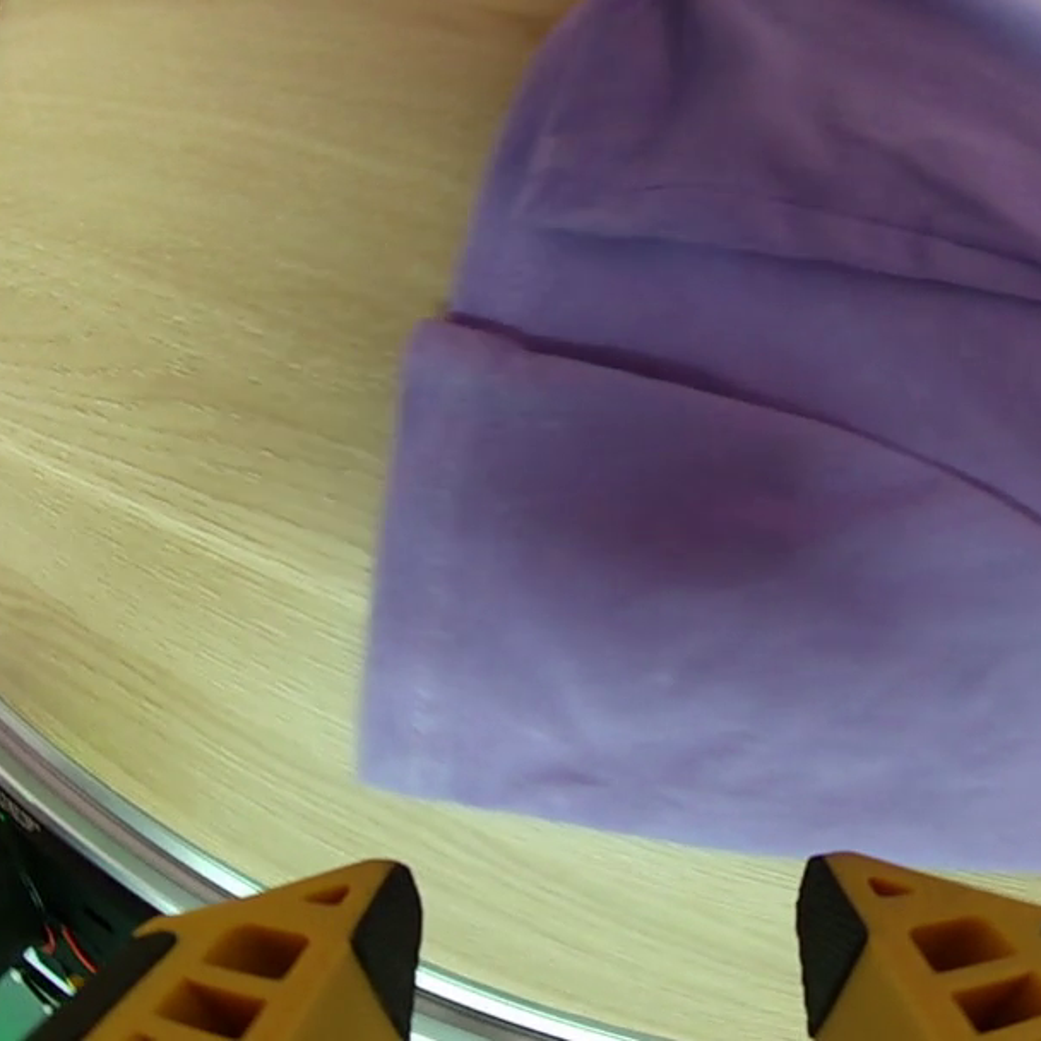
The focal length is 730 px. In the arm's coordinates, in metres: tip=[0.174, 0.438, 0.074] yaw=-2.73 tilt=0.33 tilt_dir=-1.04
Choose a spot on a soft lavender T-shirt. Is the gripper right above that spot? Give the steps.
Soft lavender T-shirt: at (781, 564)
Spot straight below the gripper: (619, 714)
Offset right in the image ≈ 0.035 m
Offset up in the image ≈ 0.035 m
Image right, in the arm's axes = (cos(yaw), sin(yaw)) = (cos(-2.73), sin(-2.73)) = (-0.916, -0.400)
Image up, in the arm's axes = (-sin(yaw), cos(yaw)) = (0.400, -0.916)
Move = offset right × image right + offset up × image up = 0.035 × (-0.916, -0.400) + 0.035 × (0.400, -0.916) = (-0.018, -0.046) m
Target = tip + move = (0.174, 0.438) + (-0.018, -0.046) = (0.156, 0.392) m
Distance to move = √((-0.018)² + (-0.046)²) = 0.049 m
Lined up (within 0.02 m)? 0.049 ≥ 0.02, so no
